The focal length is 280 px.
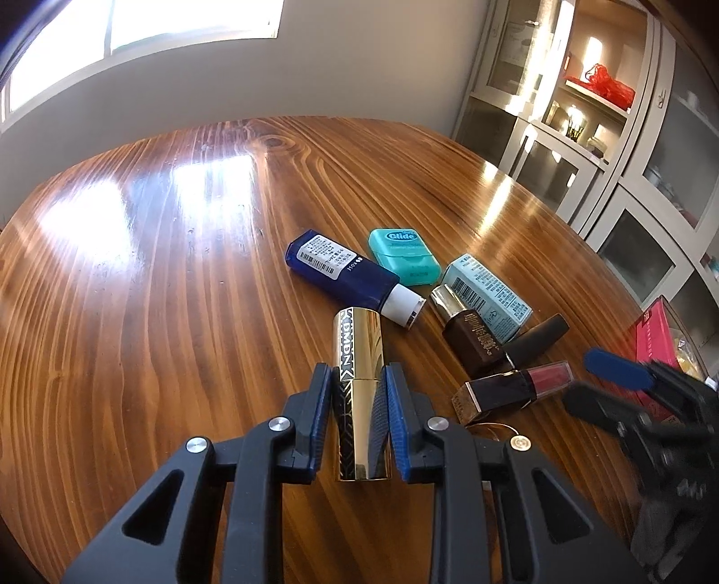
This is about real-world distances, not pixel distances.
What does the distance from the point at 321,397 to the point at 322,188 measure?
227 millimetres

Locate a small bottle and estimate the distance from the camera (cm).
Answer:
(472, 332), 14.5 cm

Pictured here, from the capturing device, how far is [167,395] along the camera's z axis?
11.0 centimetres

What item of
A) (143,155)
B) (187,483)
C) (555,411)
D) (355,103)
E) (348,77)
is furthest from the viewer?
(355,103)

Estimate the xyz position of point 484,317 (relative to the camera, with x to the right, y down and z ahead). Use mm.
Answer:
(85, 12, 167)

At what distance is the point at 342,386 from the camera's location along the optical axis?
0.366 feet

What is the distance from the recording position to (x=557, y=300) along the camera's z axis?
21.6 centimetres

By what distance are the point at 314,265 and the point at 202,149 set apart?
31.5 centimetres

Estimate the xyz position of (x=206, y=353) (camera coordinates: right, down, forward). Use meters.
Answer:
(-0.079, 0.028, 0.131)

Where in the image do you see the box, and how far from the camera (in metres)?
[487,292], 0.163 metres

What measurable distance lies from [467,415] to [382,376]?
50 mm

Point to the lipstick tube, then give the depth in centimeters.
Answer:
(359, 395), 10.7 centimeters

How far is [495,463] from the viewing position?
0.062 m

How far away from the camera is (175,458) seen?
5.7 cm

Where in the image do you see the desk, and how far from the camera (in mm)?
(179, 279), 159 mm

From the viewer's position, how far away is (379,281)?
0.155 m

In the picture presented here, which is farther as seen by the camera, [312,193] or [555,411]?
[312,193]

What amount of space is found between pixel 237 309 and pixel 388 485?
12.5 centimetres

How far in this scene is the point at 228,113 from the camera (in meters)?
0.777

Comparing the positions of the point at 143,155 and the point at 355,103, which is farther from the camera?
the point at 355,103

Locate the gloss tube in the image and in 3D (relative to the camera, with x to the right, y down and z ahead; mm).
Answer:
(516,388), at (85, 47, 122)

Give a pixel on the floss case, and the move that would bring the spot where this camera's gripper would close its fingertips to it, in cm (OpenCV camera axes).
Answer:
(401, 256), offset (3.2, -6.4, 5.0)

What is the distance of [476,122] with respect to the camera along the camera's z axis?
114.5 centimetres
